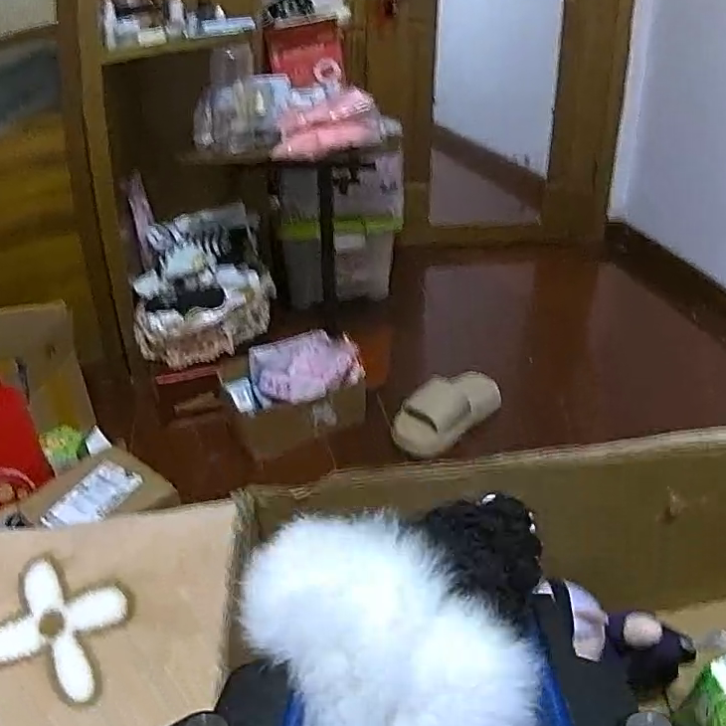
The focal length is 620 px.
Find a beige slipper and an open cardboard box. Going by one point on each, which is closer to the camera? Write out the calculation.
Beige slipper: pixel (447, 413), depth ≈ 104.9 cm
Open cardboard box: pixel (720, 502), depth ≈ 24.0 cm
Comparison: 24.0 < 104.9
Answer: open cardboard box
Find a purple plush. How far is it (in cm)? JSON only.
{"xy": [631, 636], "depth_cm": 20.7}
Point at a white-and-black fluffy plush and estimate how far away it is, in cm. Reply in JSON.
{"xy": [407, 661], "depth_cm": 8.0}
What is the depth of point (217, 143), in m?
0.969
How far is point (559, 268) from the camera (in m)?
1.840
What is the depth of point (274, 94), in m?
0.958
